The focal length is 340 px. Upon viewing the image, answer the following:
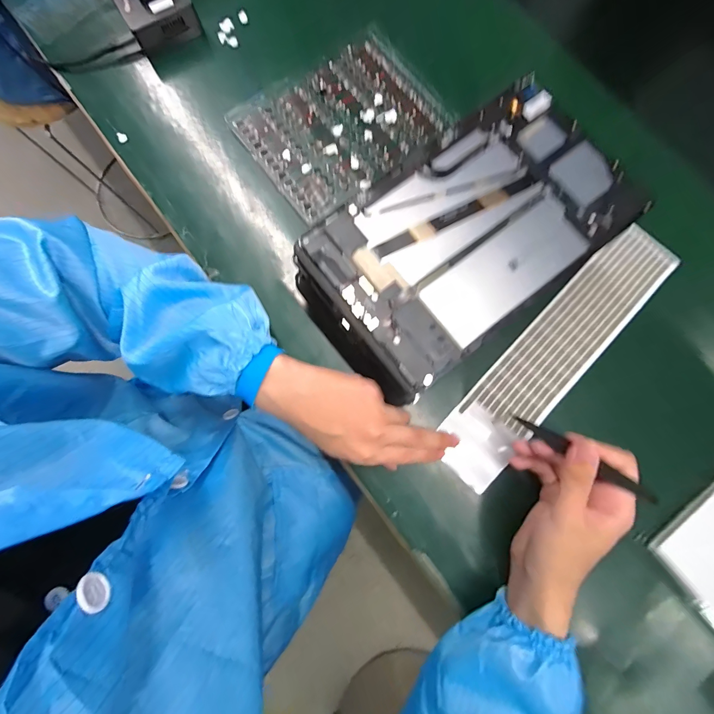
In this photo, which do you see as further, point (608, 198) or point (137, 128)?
point (137, 128)

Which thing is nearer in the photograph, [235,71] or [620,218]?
[620,218]

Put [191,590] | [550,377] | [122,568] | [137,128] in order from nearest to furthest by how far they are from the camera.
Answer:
[122,568] → [191,590] → [550,377] → [137,128]

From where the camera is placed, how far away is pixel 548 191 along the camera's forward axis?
0.864 feet

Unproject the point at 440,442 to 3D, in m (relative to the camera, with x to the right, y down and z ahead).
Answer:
(0.077, 0.079, 0.309)

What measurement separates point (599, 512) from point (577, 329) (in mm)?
179

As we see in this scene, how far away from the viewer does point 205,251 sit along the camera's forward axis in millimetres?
366

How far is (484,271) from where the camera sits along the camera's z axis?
0.257 meters

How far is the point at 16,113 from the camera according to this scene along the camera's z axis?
75.8cm

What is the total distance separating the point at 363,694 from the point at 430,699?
0.900 meters

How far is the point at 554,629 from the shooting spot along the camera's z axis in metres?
0.244

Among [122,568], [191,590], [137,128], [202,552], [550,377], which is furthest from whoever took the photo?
[137,128]

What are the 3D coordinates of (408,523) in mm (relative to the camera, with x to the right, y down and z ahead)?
(48, 154, 312)

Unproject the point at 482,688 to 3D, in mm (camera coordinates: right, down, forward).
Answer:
(92, 244, 248)

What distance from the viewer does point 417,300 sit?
9.70 inches

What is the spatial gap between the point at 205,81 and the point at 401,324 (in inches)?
16.92

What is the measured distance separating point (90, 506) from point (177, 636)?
0.101 m

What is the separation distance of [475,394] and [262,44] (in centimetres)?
50.9

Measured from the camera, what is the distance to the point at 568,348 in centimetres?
34.4

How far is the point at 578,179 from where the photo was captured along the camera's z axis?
0.265 metres

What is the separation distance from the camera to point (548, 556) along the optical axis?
0.254 m

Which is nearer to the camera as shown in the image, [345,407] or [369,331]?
[369,331]

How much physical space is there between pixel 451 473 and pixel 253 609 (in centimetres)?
19.5
